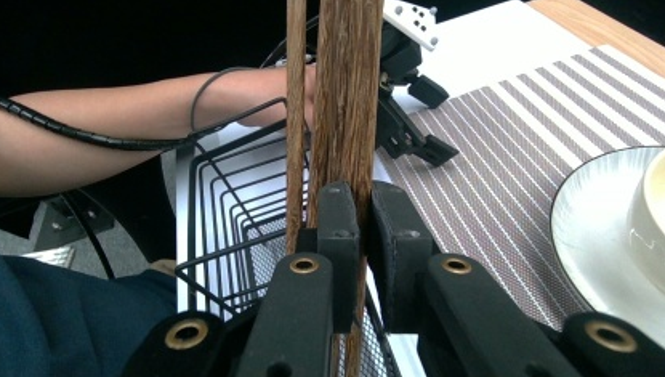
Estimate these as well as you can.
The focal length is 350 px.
Identify whichever of the saucer @ [601, 230] and pixel [428, 268] lies farther from the camera.
saucer @ [601, 230]
What depth does the camera see pixel [39, 220] at, in cm? Round it.
132
From where this photo was taken, how far away is pixel [237, 180], in cm? Round it.
38
i need the depth for pixel [44, 93]
Give it in cm. Round it.
32
Quick one: depth of pixel [651, 259], in cm? Round it.
21
